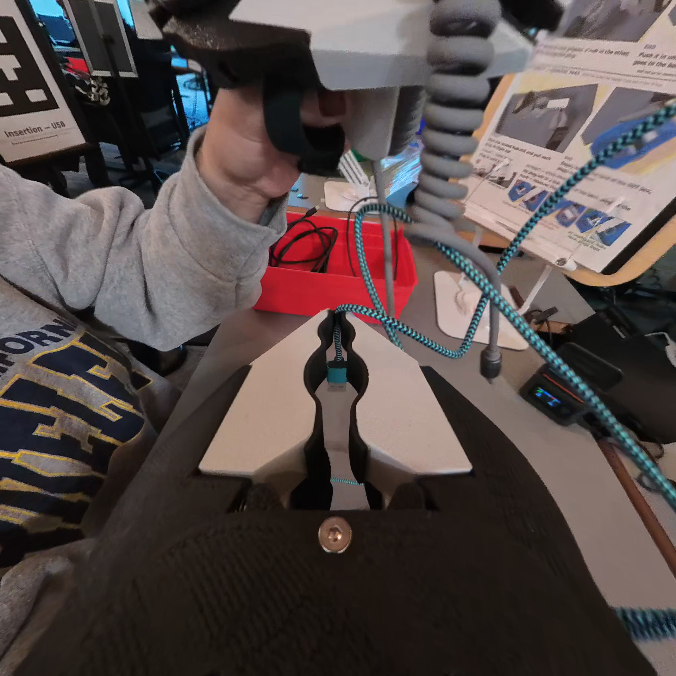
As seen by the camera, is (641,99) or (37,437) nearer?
(37,437)

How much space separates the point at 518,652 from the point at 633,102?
569 millimetres

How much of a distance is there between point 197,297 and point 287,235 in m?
0.38

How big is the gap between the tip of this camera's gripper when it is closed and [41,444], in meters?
0.30

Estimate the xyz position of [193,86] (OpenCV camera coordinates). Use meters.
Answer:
(-1.793, -3.129, 3.527)

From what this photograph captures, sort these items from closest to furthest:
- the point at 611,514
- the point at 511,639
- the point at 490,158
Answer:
the point at 511,639 → the point at 611,514 → the point at 490,158

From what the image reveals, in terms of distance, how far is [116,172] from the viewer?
2.53m

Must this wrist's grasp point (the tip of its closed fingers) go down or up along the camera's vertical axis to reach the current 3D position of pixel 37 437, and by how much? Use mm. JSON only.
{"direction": "down", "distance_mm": 101}

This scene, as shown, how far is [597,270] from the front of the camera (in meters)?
0.39

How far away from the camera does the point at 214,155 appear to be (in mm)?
175

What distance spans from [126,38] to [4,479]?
243.7 centimetres

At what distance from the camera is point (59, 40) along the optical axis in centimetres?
297.8

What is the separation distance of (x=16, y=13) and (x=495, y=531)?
3.744 ft

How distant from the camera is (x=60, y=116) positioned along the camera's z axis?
0.71 metres

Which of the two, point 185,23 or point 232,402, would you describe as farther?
point 185,23

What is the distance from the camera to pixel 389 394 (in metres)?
0.09

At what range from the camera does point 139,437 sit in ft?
1.11

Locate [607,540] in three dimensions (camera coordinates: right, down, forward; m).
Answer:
(0.297, 0.223, 0.312)

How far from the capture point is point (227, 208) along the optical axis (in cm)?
20.5

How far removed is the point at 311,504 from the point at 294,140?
31.8 cm

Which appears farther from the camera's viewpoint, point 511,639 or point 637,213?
point 637,213

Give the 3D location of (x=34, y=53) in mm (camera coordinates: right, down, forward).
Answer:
(-680, -639, 636)

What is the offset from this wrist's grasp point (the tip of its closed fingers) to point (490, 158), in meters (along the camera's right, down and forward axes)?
(0.260, -0.293, 0.331)

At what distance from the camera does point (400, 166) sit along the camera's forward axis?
2.794ft

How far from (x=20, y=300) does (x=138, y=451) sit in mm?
192

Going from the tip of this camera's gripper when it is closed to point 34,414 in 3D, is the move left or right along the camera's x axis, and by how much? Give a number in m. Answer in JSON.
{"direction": "left", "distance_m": 0.270}

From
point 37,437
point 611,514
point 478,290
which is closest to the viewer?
point 37,437
